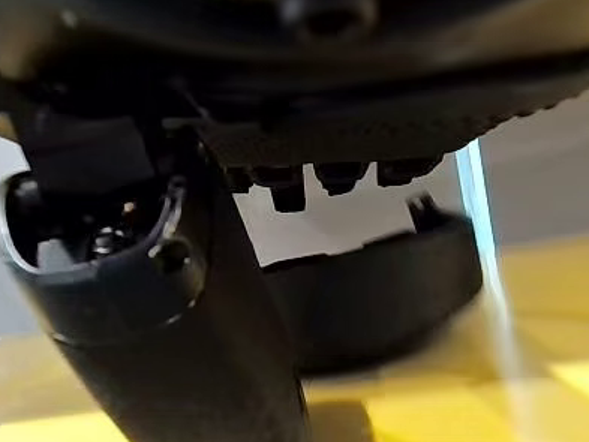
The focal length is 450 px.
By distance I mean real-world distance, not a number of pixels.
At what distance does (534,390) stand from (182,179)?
0.120 meters

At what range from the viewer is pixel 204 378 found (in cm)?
6.2

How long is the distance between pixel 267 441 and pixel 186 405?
19 mm

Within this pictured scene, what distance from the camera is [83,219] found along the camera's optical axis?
0.062 m

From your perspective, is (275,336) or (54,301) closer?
(54,301)

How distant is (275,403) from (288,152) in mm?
43

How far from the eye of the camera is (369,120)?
0.223 ft

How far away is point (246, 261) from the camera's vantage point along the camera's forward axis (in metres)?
0.068

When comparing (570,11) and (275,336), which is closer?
(570,11)

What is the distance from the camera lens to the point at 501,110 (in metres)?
0.066

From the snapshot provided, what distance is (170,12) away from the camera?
4.9 cm

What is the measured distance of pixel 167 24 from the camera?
5.0 centimetres

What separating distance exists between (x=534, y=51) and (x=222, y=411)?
6.4 centimetres

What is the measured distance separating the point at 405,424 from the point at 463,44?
10.1cm

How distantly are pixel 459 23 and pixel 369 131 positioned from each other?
0.022 meters

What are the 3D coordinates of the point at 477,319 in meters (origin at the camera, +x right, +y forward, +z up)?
(0.079, 0.193, -0.043)

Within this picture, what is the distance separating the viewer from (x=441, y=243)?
16.1 centimetres

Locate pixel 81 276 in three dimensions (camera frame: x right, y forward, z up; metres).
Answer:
(-0.025, 0.053, -0.007)

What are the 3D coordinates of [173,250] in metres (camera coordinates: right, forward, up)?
(-0.015, 0.055, -0.004)

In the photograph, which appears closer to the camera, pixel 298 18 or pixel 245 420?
pixel 298 18

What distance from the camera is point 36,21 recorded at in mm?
51
